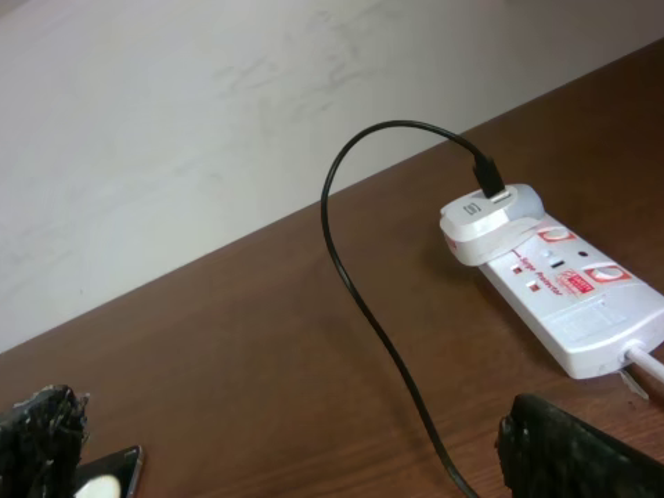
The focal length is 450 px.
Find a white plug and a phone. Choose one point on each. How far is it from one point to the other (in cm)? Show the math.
White plug: at (486, 223), depth ≈ 32.2 cm
Phone: at (108, 476), depth ≈ 35.4 cm
Gap across the image ≈ 34.9 cm
Depth gap = 35.4 - 32.2 = 3.2 cm
Total distance = √(gap across the image² + depth gap²) = √(34.9² + 3.2²) = 35.0 cm
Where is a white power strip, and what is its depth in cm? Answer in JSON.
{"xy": [594, 311], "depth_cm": 25.9}
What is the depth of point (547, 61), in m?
0.570
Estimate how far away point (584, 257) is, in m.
0.295
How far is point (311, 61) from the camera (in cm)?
54.6
